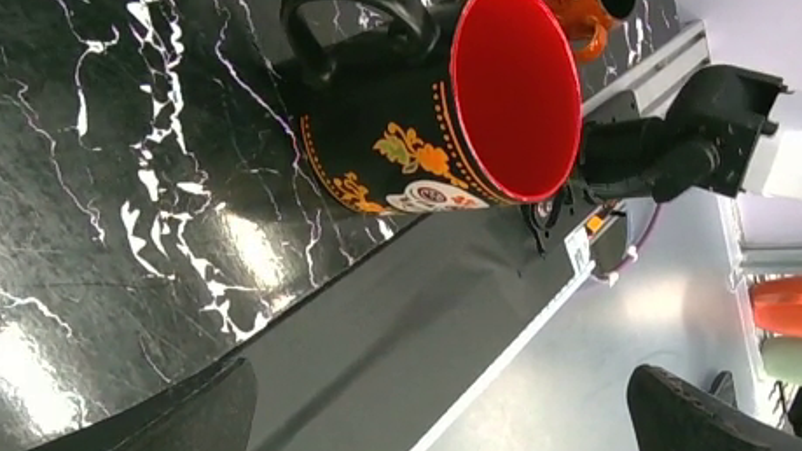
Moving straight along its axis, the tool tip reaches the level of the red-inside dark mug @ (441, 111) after 17 cm.
